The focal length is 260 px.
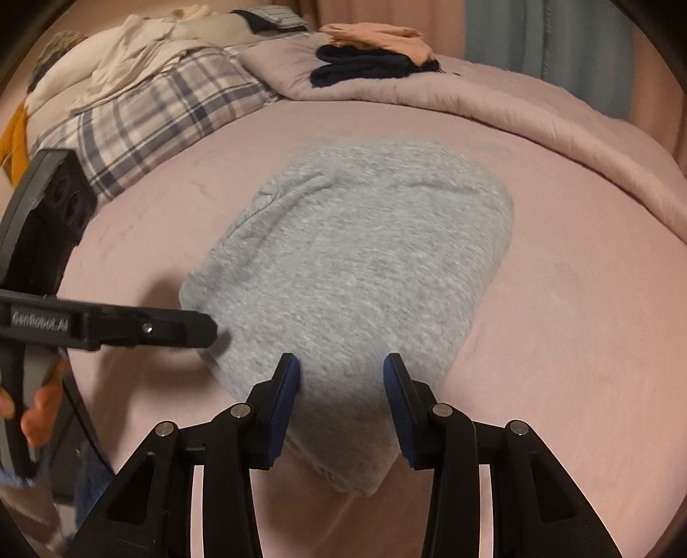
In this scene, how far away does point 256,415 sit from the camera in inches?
2.97

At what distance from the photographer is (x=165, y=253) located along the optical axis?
0.245 meters

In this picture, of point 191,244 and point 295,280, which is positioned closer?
point 295,280

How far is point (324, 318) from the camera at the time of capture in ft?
0.441

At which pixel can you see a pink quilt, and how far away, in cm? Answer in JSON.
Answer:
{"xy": [494, 103], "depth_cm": 36.8}

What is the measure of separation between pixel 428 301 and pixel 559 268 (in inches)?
5.92

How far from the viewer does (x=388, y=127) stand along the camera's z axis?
0.384 meters

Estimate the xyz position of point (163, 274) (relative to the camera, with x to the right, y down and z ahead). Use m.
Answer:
(-0.180, -0.022, 0.224)

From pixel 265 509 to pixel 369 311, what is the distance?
125mm

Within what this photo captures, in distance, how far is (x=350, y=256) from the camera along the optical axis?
0.499ft

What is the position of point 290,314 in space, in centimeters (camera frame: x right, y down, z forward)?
(-2.8, 1.0, 14.0)

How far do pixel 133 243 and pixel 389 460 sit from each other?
0.376 m

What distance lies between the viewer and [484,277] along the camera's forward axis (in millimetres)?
144

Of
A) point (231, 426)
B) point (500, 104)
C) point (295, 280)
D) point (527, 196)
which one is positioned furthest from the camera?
point (500, 104)

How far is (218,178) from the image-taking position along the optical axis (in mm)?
328

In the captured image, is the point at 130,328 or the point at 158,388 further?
the point at 158,388

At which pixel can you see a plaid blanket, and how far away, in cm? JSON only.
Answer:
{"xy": [150, 116], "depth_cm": 35.7}

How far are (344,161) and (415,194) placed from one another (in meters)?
0.061

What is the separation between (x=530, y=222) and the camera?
20.7 cm
